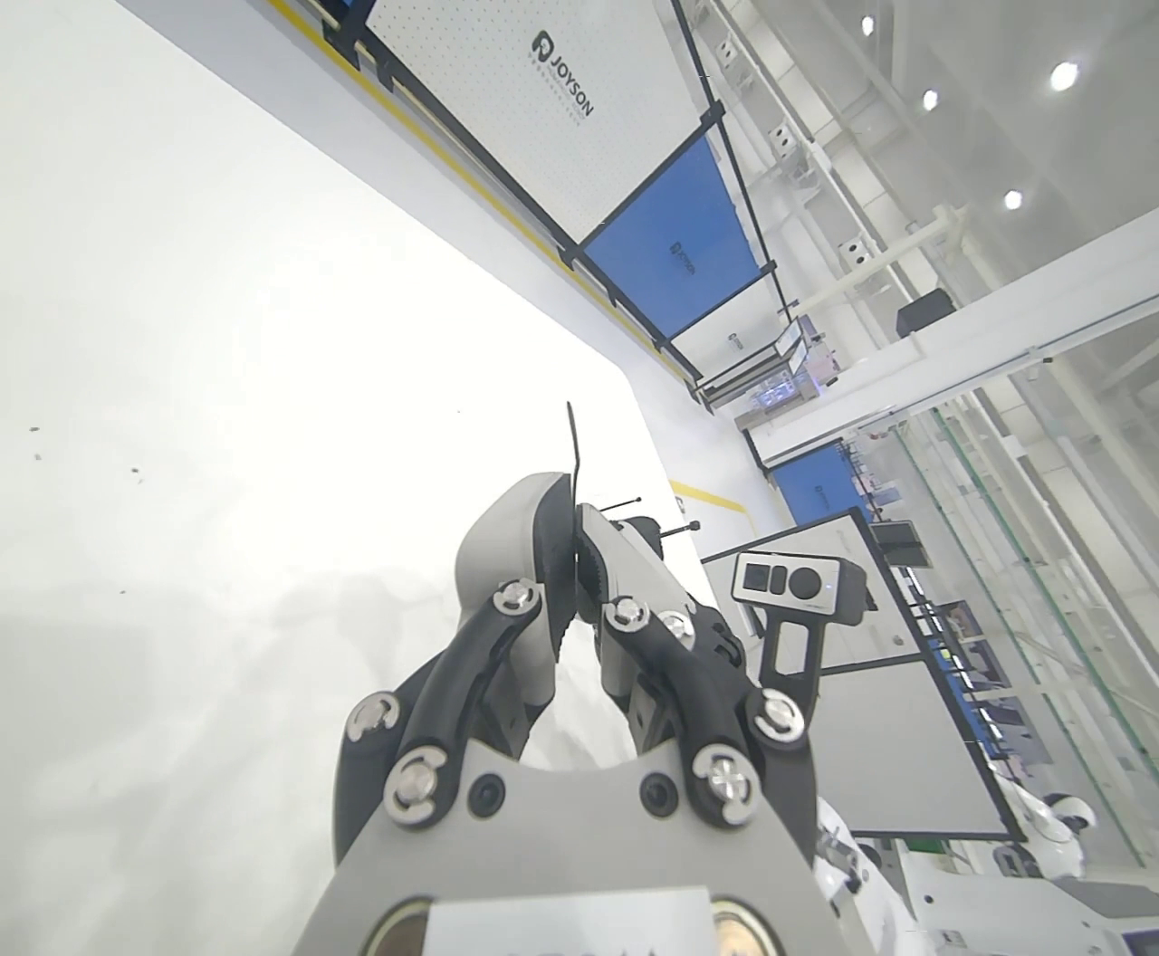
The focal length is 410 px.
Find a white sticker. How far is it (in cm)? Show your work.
Pixel: (641, 921)
Edge pixels: (428, 921), (712, 921)
Size in pixels = 712 - 428 = 284 px
Actual size ~ 3.4 cm
Distance = focal length * actual size / size in pixels = 410 * 3.4 / 284 = 4.9 cm
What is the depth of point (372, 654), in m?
0.21
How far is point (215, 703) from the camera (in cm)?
15.7
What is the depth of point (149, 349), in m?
0.18
